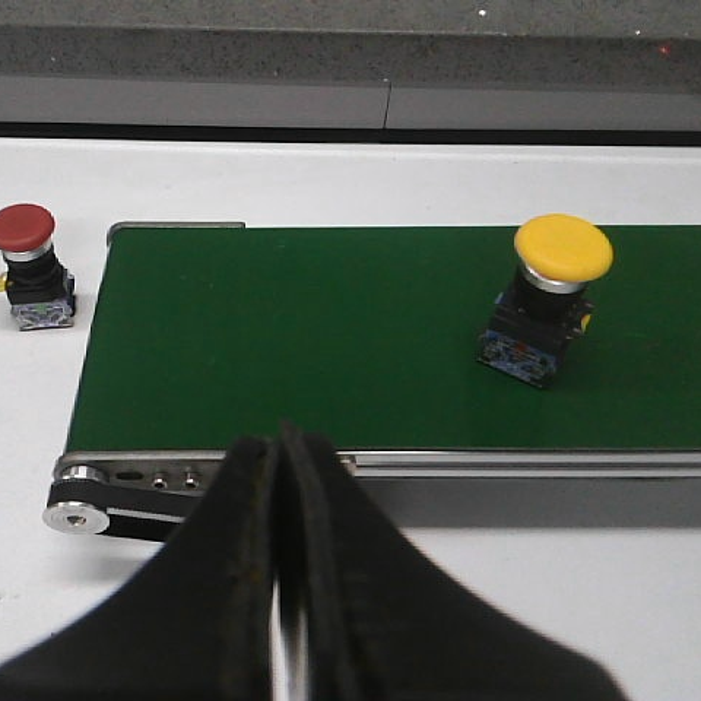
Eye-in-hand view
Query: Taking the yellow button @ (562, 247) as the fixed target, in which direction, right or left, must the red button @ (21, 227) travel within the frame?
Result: right
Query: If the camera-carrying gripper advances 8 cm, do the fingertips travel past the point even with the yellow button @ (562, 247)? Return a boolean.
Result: False
